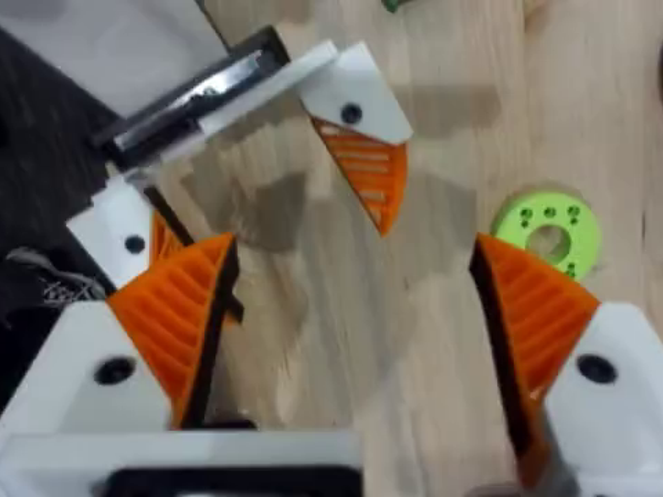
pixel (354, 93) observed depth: 24.7 cm
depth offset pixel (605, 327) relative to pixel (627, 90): -28.3 cm
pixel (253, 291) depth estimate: 47.0 cm
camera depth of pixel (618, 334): 12.1 cm
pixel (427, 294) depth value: 46.6 cm
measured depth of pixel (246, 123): 42.6 cm
